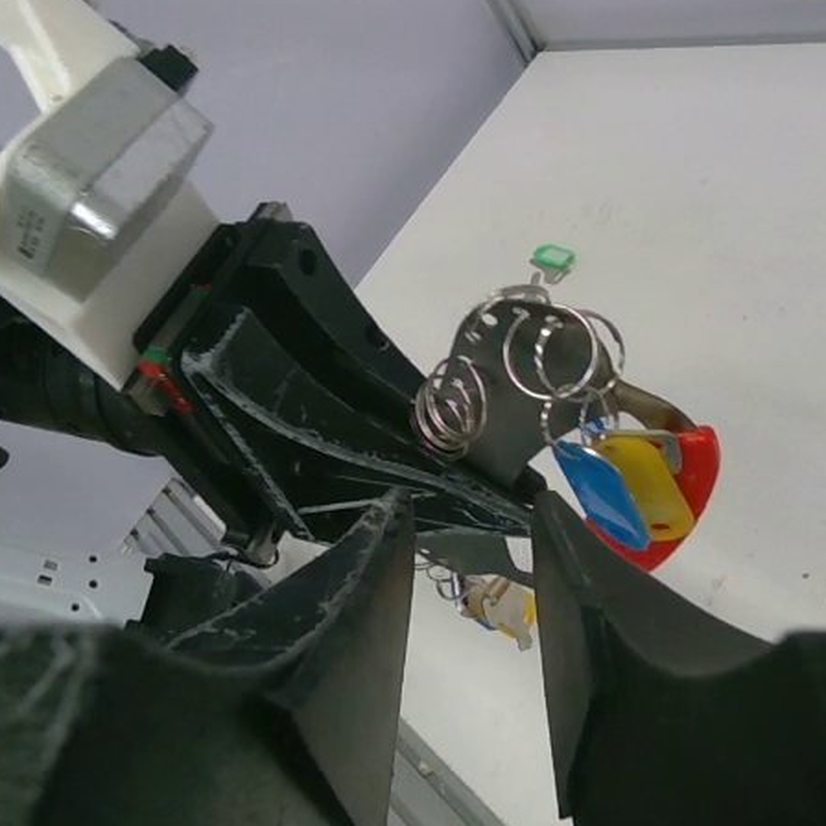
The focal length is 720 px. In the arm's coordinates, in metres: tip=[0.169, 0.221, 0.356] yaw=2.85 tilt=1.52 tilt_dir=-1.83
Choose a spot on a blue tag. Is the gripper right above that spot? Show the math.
Blue tag: at (601, 491)
Going straight down, the gripper lands at: (788, 774)
Error right in the picture ≈ 0.012 m, after correcting for the viewing angle (in raw pixels, the point is left of the landing spot)
Error up in the picture ≈ 0.022 m
Picture right, in the arm's axes = (cos(yaw), sin(yaw)) = (cos(2.85), sin(2.85)) = (-0.958, 0.287)
Picture up, in the arm's axes = (-sin(yaw), cos(yaw)) = (-0.287, -0.958)
Move = error right × picture right + error up × picture up = 0.012 × (-0.958, 0.287) + 0.022 × (-0.287, -0.958) = (-0.018, -0.018) m
Goal = tip + move = (0.169, 0.221) + (-0.018, -0.018) = (0.151, 0.203) m
Distance to move = √((-0.018)² + (-0.018)²) = 0.025 m
Lined up (within 0.02 m)? 0.025 ≥ 0.02, so no
